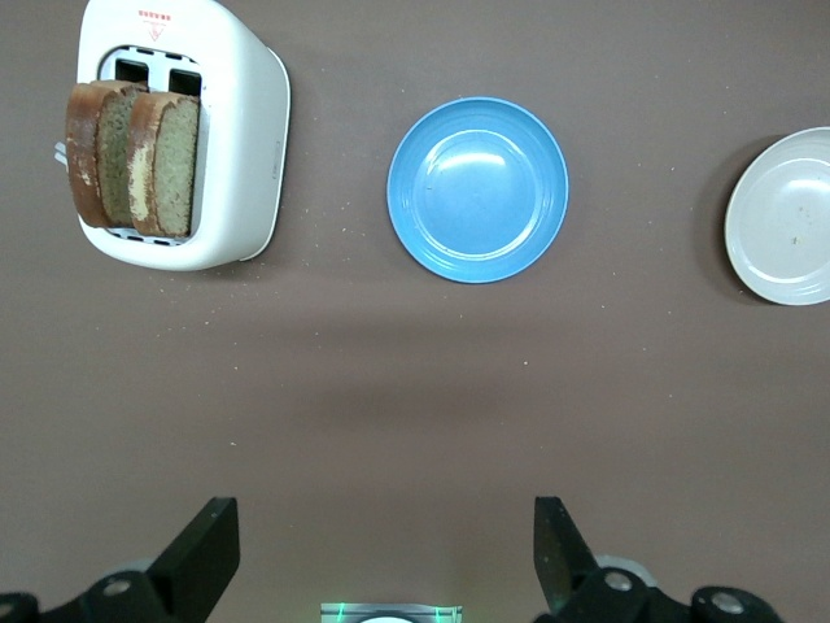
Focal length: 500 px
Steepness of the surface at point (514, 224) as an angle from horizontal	4°
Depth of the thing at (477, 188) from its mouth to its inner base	1.8 cm
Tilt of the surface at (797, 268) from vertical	85°
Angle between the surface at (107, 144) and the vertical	1°
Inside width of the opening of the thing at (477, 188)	18.6 cm
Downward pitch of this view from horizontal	78°
